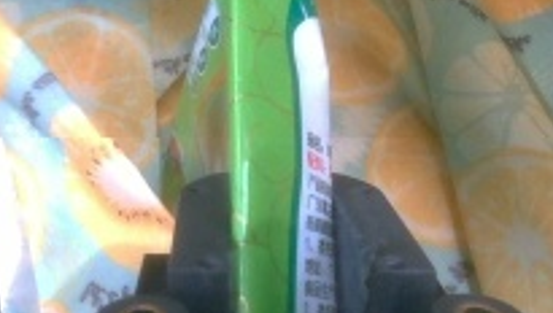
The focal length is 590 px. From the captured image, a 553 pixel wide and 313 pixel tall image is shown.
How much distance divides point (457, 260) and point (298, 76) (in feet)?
0.34

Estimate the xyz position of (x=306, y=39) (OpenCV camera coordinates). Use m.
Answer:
(0.004, -0.017, 0.087)

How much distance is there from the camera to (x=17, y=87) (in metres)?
0.17

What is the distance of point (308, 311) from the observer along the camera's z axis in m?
0.08

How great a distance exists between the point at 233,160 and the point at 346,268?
0.071 feet

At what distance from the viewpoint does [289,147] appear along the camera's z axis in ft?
0.28

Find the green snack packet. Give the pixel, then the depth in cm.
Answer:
(263,60), 8.5 cm

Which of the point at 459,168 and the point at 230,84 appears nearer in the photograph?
the point at 230,84

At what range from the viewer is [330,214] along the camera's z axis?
0.285 feet

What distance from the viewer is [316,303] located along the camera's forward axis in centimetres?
8.2

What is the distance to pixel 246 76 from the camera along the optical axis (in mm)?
84

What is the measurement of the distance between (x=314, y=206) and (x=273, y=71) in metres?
0.02

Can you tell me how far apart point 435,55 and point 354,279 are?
12.9cm

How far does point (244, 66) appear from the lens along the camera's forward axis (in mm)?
84

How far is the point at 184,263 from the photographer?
2.88 inches

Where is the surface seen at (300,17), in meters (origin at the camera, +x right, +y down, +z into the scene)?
(0.003, -0.020, 0.088)
